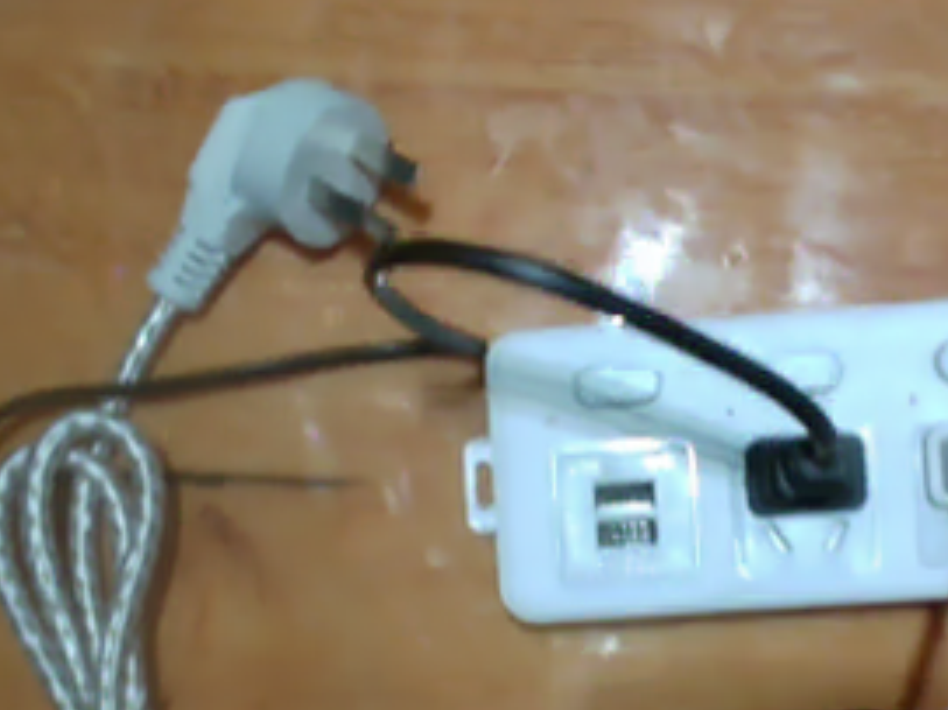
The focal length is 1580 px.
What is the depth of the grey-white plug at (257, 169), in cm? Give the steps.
Real size ≈ 3.5 cm
Edge pixels: (230, 104), (286, 236)
Apparent size = √((286 - 230)² + (236 - 104)²) = 143 px
Distance = focal length · real size / apparent size = 1580 · 3.5 / 143 = 38.7 cm
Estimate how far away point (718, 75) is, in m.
0.40
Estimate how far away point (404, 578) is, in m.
0.40
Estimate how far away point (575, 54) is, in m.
0.40
